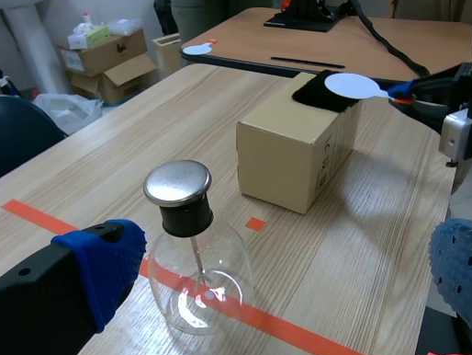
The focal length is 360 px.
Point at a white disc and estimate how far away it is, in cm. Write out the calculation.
Position in the image: (349, 85)
Edge pixels: (324, 81), (385, 91)
Span in the image = √((385 - 324)² + (91 - 81)²) = 62 px
Actual span ≈ 7.8 cm
Depth = focal length × actual span / span in the image = 360 × 7.8 / 62 = 45.3 cm
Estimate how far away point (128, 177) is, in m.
0.521
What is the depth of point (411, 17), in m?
1.061
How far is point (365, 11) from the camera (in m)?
1.097
